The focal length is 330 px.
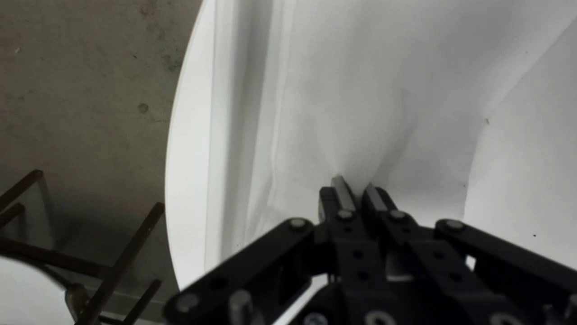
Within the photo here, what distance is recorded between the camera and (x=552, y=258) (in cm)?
23.7

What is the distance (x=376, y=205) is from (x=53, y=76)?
120.2cm

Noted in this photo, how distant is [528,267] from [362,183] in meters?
0.094

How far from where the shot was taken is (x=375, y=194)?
0.487 feet

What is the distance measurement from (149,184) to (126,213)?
0.204m

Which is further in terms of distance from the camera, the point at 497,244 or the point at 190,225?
the point at 190,225

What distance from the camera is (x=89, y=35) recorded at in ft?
3.084

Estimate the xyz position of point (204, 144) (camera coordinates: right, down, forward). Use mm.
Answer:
(-60, -13, 235)

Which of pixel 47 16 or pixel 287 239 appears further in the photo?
pixel 47 16

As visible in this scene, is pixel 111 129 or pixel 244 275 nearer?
pixel 244 275

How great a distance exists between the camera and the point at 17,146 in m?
1.170

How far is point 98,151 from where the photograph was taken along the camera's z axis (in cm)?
115.2

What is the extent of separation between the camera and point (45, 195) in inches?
50.80

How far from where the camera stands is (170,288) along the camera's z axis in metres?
1.565

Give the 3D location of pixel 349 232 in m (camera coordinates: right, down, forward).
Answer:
(0.021, 0.025, 0.118)

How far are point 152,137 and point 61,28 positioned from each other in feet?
1.274

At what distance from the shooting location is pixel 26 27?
94.7 cm

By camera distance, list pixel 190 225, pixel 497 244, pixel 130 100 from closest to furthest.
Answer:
pixel 497 244
pixel 190 225
pixel 130 100

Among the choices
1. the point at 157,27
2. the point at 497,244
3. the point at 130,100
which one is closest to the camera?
the point at 497,244

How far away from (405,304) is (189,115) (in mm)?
185

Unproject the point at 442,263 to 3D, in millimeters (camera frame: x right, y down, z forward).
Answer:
(44, 29, 95)

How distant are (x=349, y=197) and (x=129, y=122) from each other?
1081 mm

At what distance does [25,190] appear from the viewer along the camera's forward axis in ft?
3.818
